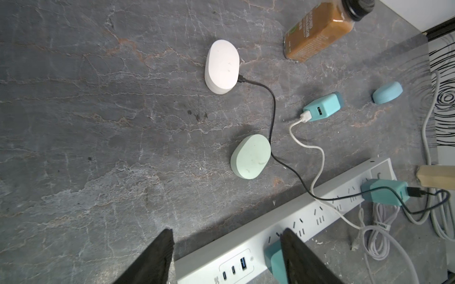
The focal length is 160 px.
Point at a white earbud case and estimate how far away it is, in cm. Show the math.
Position in the image: (221, 66)
Endpoints: (205, 65), (239, 69)
Size in the image = √((239 - 205)² + (69 - 65)²) = 34 px
Actual size ≈ 4.2 cm
Depth = focal length · actual size / size in the image = 160 · 4.2 / 34 = 19.8 cm
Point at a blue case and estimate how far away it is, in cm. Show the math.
Position in the image: (387, 92)
Endpoints: (383, 85), (390, 100)
Size in the image = √((390 - 383)² + (100 - 85)²) = 17 px
Actual size ≈ 3.5 cm
Depth = focal length · actual size / size in the image = 160 · 3.5 / 17 = 32.9 cm
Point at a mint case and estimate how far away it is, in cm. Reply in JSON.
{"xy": [251, 156], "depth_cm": 19.8}
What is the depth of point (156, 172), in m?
0.179
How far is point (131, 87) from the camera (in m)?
0.174
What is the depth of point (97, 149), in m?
0.159
